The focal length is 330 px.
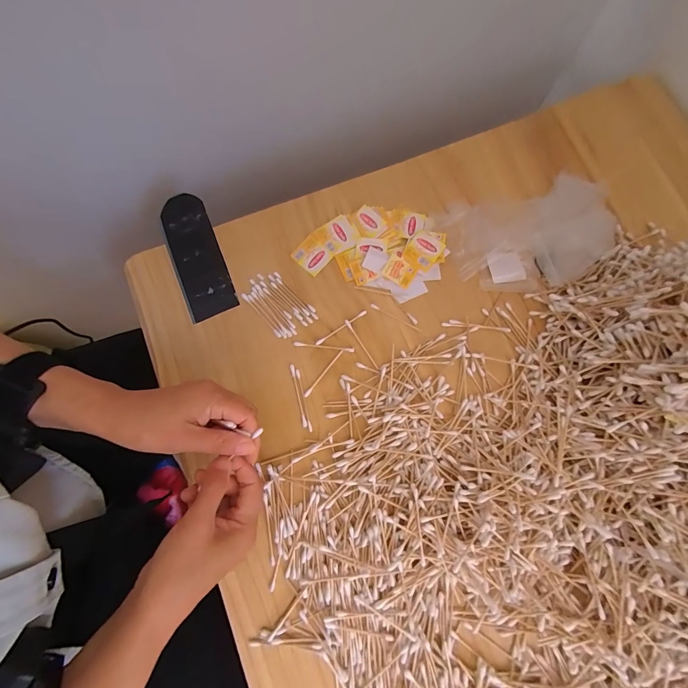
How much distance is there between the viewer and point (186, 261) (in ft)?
1.373

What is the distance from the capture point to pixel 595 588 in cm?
32.4

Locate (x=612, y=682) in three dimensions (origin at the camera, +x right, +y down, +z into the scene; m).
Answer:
(0.264, 0.332, 0.322)

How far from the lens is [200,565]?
233mm

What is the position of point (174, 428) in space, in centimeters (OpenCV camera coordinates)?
(-13.2, 6.6, 25.6)

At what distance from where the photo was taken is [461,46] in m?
0.509

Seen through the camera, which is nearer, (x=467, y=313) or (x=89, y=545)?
(x=89, y=545)

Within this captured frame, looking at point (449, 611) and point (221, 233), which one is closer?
point (449, 611)

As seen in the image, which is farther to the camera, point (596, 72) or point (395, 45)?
point (596, 72)

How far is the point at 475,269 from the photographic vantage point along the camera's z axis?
0.408 m

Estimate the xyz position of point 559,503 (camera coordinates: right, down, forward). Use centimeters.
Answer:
(21.6, 15.9, 32.9)

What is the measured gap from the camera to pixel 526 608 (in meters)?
0.325

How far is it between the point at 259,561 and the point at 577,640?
1.045 ft

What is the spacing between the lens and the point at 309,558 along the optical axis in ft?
1.110

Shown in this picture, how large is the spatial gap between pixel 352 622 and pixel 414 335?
305mm

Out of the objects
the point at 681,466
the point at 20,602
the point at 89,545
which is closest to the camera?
the point at 20,602

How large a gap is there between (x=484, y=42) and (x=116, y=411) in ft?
2.350

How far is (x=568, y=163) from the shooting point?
46.9 cm

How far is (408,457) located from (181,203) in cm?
43.5

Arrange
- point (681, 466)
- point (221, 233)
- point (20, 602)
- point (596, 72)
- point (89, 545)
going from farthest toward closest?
1. point (596, 72)
2. point (221, 233)
3. point (681, 466)
4. point (89, 545)
5. point (20, 602)

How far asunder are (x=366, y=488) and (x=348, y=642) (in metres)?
0.145

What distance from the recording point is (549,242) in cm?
39.8

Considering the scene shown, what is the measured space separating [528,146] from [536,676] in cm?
62.3
